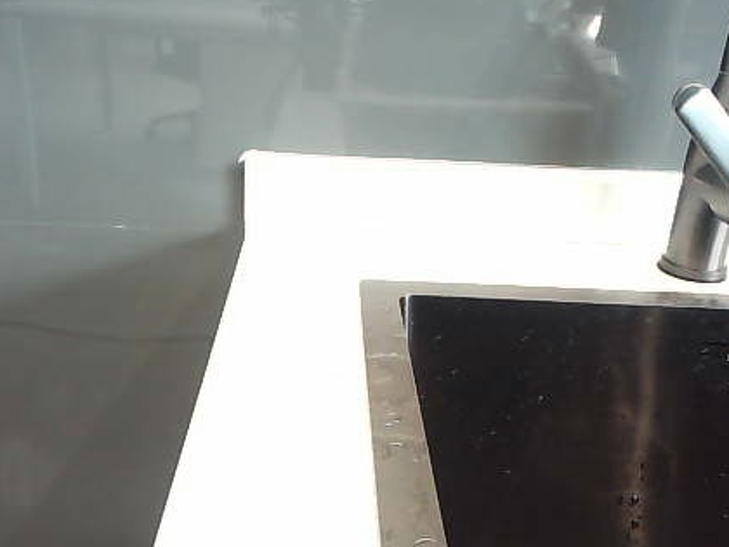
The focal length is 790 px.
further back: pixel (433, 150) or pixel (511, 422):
pixel (433, 150)
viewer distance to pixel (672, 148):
64.1 centimeters
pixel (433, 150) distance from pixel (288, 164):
11.5 centimeters
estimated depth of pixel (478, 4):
59.1 centimeters
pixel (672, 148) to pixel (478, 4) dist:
19.7 centimeters
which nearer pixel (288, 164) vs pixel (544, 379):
pixel (544, 379)
